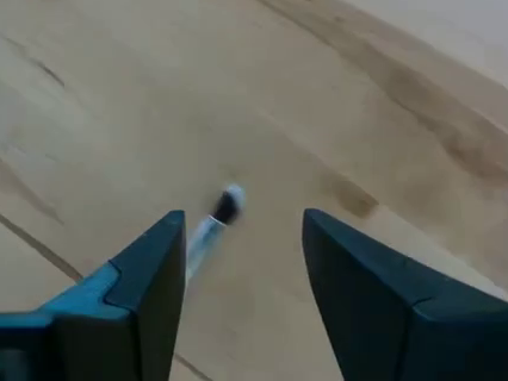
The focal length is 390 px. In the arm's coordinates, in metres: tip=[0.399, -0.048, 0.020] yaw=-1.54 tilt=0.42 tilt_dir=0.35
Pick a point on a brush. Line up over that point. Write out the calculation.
Brush: pixel (216, 220)
Where the gripper would land: (255, 219)
Error right in the image ~ -0.014 m
Error up in the image ~ -0.001 m
Image right, in the arm's axes = (cos(yaw), sin(yaw)) = (cos(-1.54), sin(-1.54)) = (0.031, -1.000)
Image up, in the arm's axes = (-sin(yaw), cos(yaw)) = (1.000, 0.031)
Move = error right * image right + error up * image up = -0.014 * (0.031, -1.000) + (-0.001) * (1.000, 0.031) = (-0.001, 0.014) m
Goal = tip + move = (0.399, -0.048) + (-0.001, 0.014) = (0.398, -0.034) m
Length of the move = sqrt((-0.001)**2 + 0.014**2) = 0.014 m
Lined up before moving (within 0.02 m)? 0.014 < 0.02, so yes
